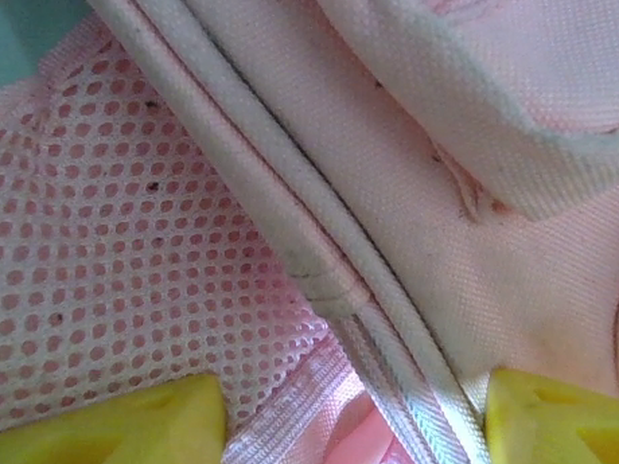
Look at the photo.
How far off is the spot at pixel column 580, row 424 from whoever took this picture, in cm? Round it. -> Roughly 7 centimetres.
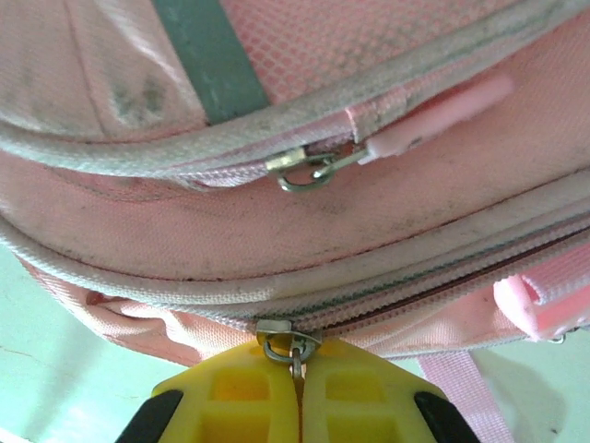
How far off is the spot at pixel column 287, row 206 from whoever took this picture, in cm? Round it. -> Roughly 8 centimetres.
